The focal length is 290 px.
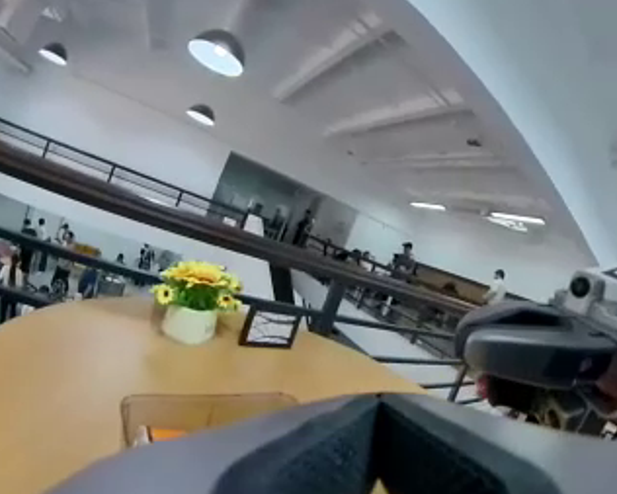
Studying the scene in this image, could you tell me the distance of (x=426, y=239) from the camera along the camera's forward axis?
592.4 cm

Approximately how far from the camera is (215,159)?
19.428ft

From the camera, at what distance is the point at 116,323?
0.565 metres

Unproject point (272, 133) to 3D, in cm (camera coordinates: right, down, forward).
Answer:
(-76.6, -225.7, 579.1)

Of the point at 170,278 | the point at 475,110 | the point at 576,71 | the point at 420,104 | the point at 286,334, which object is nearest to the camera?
the point at 170,278

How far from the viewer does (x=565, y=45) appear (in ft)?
5.302

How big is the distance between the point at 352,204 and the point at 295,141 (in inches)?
69.66

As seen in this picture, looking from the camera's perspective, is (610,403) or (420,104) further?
(420,104)

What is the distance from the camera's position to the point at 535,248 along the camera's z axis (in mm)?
4593

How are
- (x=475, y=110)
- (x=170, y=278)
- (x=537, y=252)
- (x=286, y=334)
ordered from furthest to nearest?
(x=537, y=252)
(x=475, y=110)
(x=286, y=334)
(x=170, y=278)

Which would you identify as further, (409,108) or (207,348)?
(409,108)

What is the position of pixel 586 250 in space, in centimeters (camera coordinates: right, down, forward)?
(325.4, 3.2, 252.4)

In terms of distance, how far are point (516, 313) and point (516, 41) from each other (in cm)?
212.9

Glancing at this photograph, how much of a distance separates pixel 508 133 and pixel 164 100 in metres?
5.613

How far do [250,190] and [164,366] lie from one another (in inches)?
236.90

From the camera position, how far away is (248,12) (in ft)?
10.973

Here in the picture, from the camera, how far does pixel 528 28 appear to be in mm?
1378

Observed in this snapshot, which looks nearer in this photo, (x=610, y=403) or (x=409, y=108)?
(x=610, y=403)

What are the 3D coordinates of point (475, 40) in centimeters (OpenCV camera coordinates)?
(79.7, -107.9, 116.2)

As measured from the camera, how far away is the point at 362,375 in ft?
2.388

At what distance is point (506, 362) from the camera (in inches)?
4.91

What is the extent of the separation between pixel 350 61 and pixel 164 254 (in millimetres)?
4724

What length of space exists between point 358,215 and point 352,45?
3.609m
